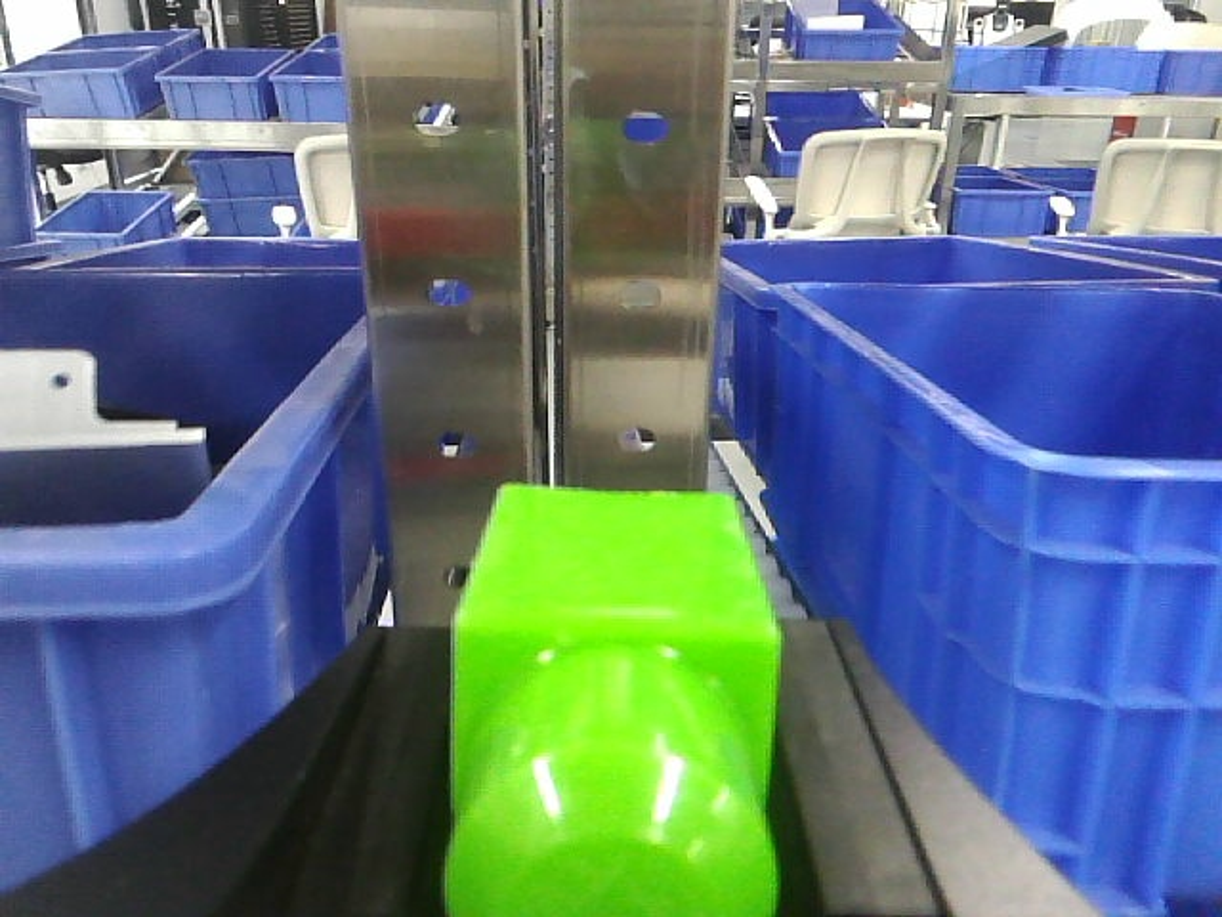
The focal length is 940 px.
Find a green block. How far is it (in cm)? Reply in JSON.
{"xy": [611, 734], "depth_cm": 7.9}
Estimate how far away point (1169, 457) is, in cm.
66.3
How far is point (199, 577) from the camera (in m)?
0.198
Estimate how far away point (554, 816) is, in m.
0.076
